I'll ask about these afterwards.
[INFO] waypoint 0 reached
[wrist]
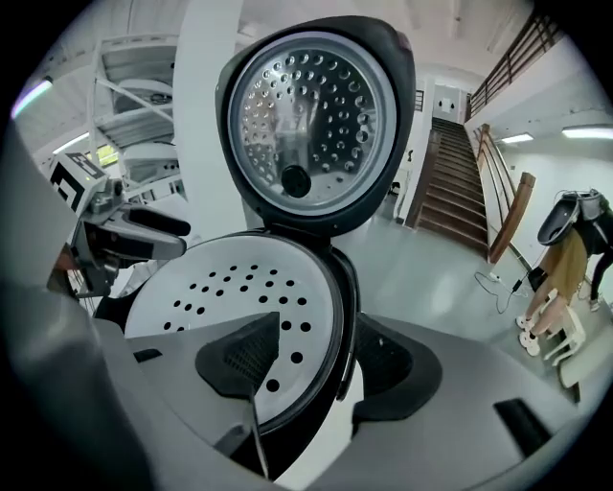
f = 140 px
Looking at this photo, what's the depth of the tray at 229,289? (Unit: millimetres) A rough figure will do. 181 mm
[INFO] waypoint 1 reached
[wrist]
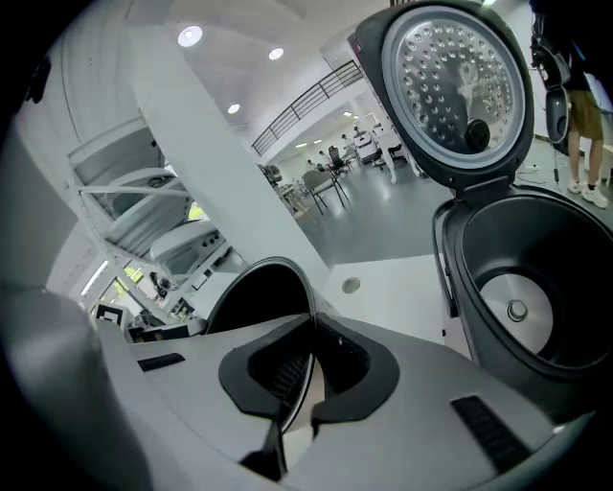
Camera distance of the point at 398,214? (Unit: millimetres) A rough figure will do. 1496 mm
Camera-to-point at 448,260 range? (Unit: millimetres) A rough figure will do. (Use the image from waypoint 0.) 1283 mm
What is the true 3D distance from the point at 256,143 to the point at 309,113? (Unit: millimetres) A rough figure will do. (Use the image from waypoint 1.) 2839 mm
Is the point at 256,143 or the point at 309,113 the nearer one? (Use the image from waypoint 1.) The point at 309,113
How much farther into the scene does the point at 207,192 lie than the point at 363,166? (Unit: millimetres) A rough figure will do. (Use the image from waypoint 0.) 455 mm
